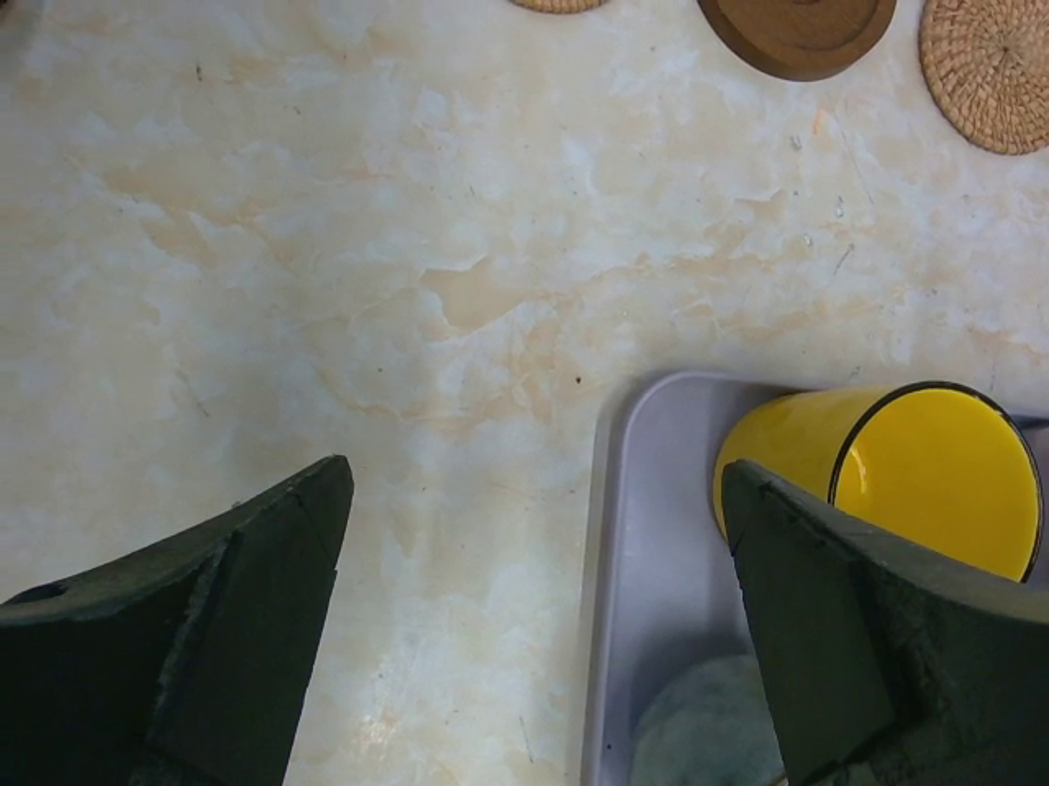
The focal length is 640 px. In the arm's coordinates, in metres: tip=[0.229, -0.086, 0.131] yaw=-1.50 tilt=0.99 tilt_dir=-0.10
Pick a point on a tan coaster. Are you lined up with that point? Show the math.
Tan coaster: pixel (985, 48)
Where the gripper would land, going straight down: (471, 469)
Gap right in the picture ~ 0.267 m
Gap up in the picture ~ 0.217 m
Picture right, in the arm's axes = (cos(yaw), sin(yaw)) = (cos(-1.50), sin(-1.50)) = (0.071, -0.997)
Picture up, in the arm's axes = (-sin(yaw), cos(yaw)) = (0.997, 0.071)
Move = gap right * picture right + gap up * picture up = 0.267 * (0.071, -0.997) + 0.217 * (0.997, 0.071) = (0.235, -0.251) m
New position = tip + move = (0.229, -0.086) + (0.235, -0.251) = (0.464, -0.337) m
Length of the move = sqrt(0.235**2 + (-0.251)**2) = 0.344 m
Lined up (within 0.02 m)? 0.344 >= 0.02, so no
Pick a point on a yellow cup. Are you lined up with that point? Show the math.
Yellow cup: pixel (923, 459)
Where the gripper would land, going straight down: (471, 469)
Gap right in the picture ~ 0.176 m
Gap up in the picture ~ 0.003 m
Picture right, in the arm's axes = (cos(yaw), sin(yaw)) = (cos(-1.50), sin(-1.50)) = (0.071, -0.997)
Picture up, in the arm's axes = (-sin(yaw), cos(yaw)) = (0.997, 0.071)
Move = gap right * picture right + gap up * picture up = 0.176 * (0.071, -0.997) + 0.003 * (0.997, 0.071) = (0.015, -0.175) m
New position = tip + move = (0.229, -0.086) + (0.015, -0.175) = (0.244, -0.261) m
Length of the move = sqrt(0.015**2 + (-0.175)**2) = 0.176 m
Lined up (within 0.02 m)? 0.176 >= 0.02, so no
